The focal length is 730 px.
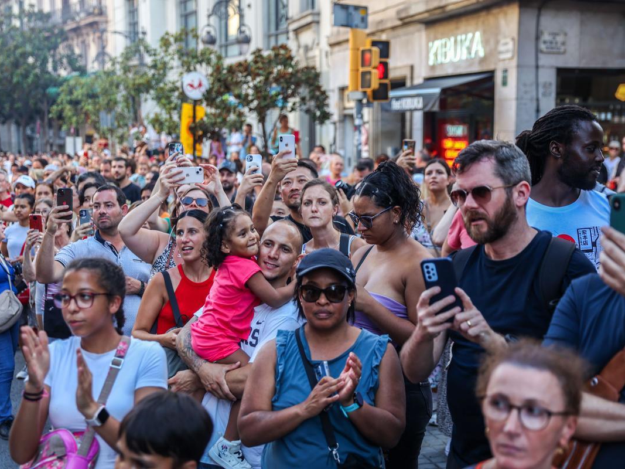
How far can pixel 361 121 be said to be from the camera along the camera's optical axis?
44.8ft

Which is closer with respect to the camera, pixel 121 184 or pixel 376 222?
pixel 376 222

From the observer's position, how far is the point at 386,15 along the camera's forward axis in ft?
64.7

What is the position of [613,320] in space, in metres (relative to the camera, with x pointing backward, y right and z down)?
(-2.41, 0.99, 0.28)

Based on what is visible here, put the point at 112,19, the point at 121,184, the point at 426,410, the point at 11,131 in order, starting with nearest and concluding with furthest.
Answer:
the point at 426,410 → the point at 121,184 → the point at 112,19 → the point at 11,131

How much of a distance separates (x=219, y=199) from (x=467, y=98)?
12740 mm

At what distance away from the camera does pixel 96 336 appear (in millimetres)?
3243

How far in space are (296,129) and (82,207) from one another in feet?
61.0

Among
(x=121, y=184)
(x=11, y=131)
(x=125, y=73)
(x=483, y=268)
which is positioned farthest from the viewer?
(x=11, y=131)

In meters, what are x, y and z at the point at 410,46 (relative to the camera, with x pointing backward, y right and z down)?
(-19.02, 2.55, -4.87)

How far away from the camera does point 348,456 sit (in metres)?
3.15

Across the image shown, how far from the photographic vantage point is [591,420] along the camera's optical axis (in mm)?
2276

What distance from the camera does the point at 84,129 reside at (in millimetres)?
51157

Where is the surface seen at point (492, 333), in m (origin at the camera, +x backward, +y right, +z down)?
(-2.69, 0.66, 0.36)

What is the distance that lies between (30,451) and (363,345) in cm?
149

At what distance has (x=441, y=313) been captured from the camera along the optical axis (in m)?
2.72

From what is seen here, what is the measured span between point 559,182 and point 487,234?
135 centimetres

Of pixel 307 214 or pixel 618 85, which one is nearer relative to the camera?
pixel 307 214

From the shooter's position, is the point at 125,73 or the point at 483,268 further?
the point at 125,73

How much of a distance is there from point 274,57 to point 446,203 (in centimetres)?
984

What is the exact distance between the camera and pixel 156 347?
330cm

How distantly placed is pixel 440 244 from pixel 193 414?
423cm

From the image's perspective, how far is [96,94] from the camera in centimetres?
3489
